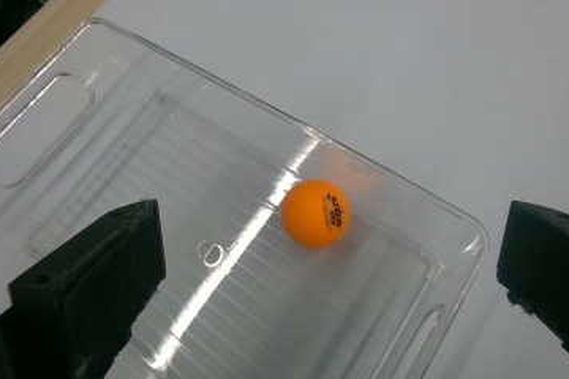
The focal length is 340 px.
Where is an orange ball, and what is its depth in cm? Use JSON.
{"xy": [315, 206], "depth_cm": 19.0}
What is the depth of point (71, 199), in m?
0.270
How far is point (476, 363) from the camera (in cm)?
19.4
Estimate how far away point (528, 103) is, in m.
0.242
